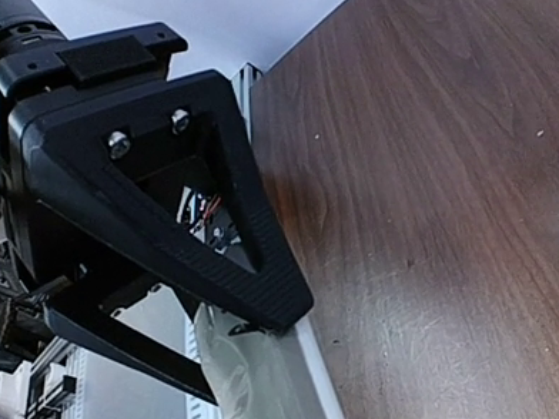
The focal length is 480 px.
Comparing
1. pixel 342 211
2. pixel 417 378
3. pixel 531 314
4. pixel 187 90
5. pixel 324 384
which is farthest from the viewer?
pixel 342 211

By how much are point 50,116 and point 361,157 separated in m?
0.345

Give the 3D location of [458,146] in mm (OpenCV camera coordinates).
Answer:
(134, -49, 346)

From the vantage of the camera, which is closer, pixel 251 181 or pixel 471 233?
pixel 251 181

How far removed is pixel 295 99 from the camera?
22.25 inches

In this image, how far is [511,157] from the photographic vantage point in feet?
0.997

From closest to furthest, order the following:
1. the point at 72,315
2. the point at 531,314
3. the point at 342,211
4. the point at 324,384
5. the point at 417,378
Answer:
the point at 324,384, the point at 72,315, the point at 531,314, the point at 417,378, the point at 342,211

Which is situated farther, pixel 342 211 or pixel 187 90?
pixel 342 211

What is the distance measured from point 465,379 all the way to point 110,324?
8.31 inches

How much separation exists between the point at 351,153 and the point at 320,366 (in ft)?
1.129

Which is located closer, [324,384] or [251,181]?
[324,384]

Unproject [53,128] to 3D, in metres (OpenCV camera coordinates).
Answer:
(-0.054, -0.019, 0.107)

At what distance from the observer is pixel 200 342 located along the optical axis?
138 millimetres

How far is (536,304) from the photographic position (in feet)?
0.817

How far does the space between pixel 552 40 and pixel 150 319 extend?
1.819 ft

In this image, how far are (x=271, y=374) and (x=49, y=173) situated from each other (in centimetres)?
7.2

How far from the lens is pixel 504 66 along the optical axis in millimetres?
340

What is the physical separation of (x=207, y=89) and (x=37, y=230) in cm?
6.8

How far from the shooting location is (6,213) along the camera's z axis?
0.145 metres

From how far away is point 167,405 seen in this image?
1.647 ft

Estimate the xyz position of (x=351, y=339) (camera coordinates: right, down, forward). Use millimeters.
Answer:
(53, 98, 350)

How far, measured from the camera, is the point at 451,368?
0.276 m

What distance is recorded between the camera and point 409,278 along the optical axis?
1.087ft
